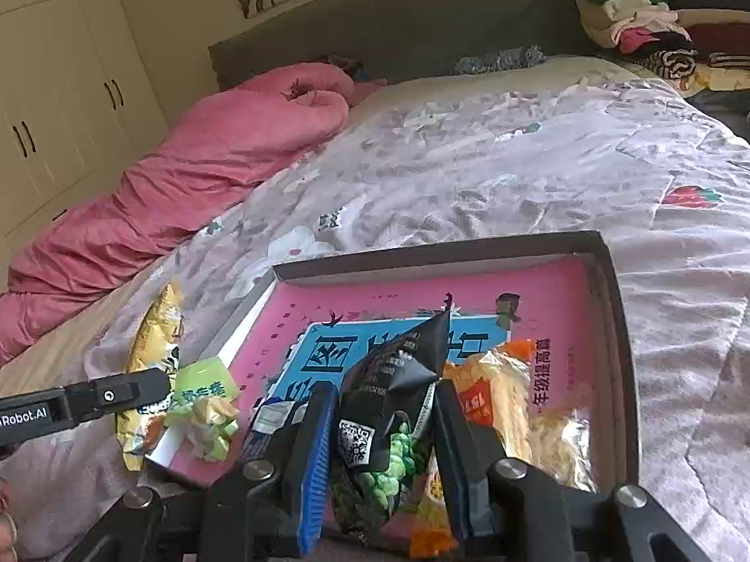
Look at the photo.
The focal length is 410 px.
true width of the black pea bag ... 2.5 cm
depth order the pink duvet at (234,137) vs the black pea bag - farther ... The pink duvet
